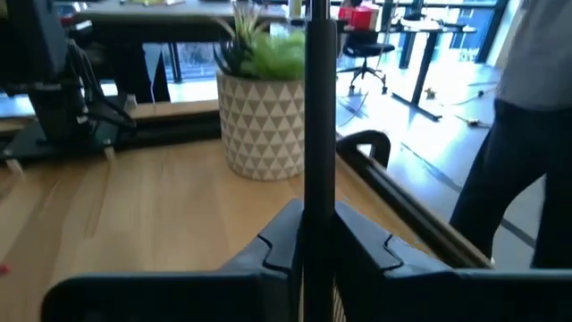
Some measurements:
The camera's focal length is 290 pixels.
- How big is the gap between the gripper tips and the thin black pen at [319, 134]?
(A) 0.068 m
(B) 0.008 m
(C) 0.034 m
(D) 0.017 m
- (C)
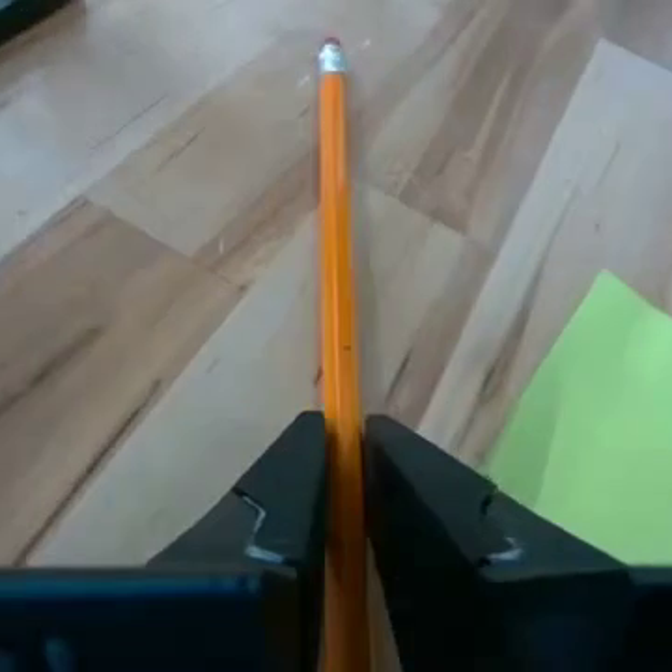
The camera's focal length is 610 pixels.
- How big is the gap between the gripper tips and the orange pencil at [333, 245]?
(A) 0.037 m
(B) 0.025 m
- (A)
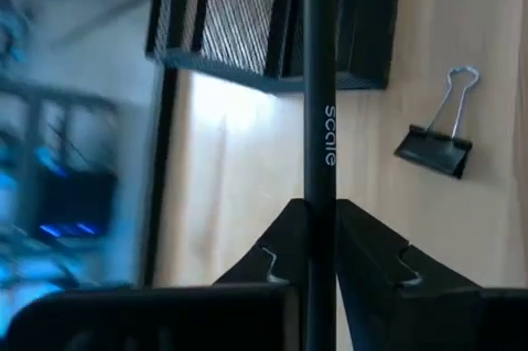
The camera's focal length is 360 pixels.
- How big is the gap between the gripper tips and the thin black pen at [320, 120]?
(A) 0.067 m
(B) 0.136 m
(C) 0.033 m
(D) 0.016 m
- (C)
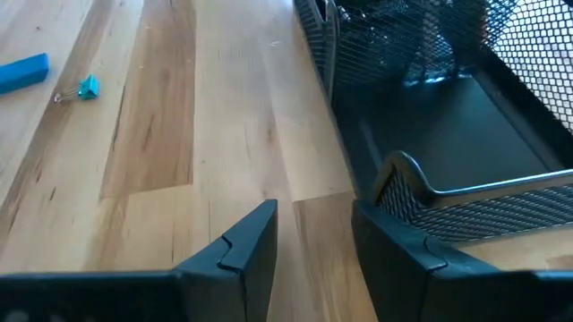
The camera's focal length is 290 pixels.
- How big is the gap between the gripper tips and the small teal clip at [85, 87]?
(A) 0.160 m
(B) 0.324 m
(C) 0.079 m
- (A)
